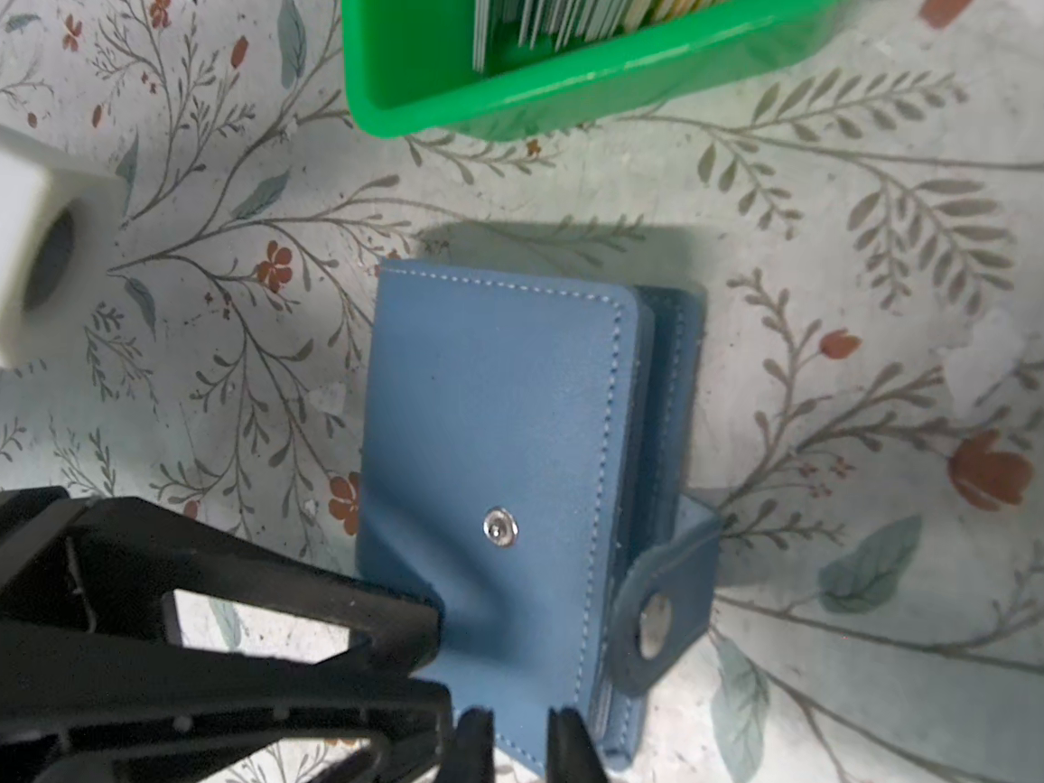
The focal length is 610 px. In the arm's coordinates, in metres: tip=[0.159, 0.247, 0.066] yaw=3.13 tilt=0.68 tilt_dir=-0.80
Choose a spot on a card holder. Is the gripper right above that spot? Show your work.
Card holder: at (530, 523)
Spot straight below the gripper: (600, 656)
Gap right in the picture: about -0.015 m
Gap up in the picture: about 0.025 m
Picture right, in the arm's axes = (cos(yaw), sin(yaw)) = (cos(3.13), sin(3.13)) = (-1.000, 0.012)
Picture up, in the arm's axes = (-sin(yaw), cos(yaw)) = (-0.012, -1.000)
Move = gap right * picture right + gap up * picture up = -0.015 * (-1.000, 0.012) + 0.025 * (-0.012, -1.000) = (0.015, -0.025) m
Goal = tip + move = (0.159, 0.247) + (0.015, -0.025) = (0.174, 0.222) m
Length of the move = sqrt(0.015^2 + (-0.025)^2) = 0.029 m
Lined up (within 0.02 m)? 0.029 >= 0.02, so no
